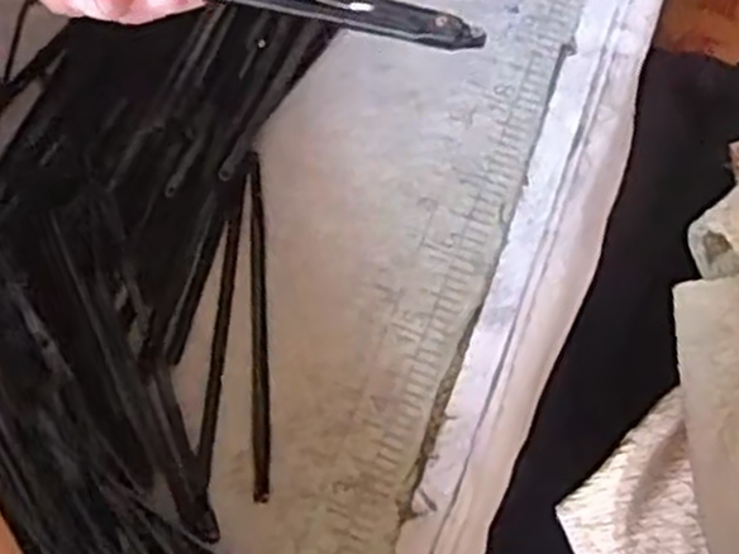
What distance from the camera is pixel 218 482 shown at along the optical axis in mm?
256

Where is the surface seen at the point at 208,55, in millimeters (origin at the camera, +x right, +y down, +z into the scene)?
(-47, -65, 280)

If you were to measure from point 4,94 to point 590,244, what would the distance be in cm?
18.3

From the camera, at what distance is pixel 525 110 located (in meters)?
0.287

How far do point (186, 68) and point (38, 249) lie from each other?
6.8cm

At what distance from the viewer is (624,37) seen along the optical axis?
29.0 centimetres

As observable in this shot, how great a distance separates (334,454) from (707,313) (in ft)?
0.351

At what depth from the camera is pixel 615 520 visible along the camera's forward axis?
35.7 cm

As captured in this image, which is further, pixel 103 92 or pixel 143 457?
pixel 103 92

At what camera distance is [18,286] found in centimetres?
27.3

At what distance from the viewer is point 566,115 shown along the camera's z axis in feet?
0.921

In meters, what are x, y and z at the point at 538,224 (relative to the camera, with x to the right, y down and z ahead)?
(0.048, -0.015, 0.271)

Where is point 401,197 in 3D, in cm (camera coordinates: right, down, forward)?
(0.9, -2.3, 27.9)

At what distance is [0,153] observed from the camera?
0.925 ft

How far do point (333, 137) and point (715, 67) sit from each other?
11.70 inches

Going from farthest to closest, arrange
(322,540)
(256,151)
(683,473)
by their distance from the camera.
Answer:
(683,473) → (256,151) → (322,540)

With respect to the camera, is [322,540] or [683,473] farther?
[683,473]

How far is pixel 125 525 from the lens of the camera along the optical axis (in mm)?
243

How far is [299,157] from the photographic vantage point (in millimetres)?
281

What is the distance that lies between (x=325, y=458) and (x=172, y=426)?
0.043 metres

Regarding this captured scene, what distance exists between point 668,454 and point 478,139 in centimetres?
14.4

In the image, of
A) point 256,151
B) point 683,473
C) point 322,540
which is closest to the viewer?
point 322,540
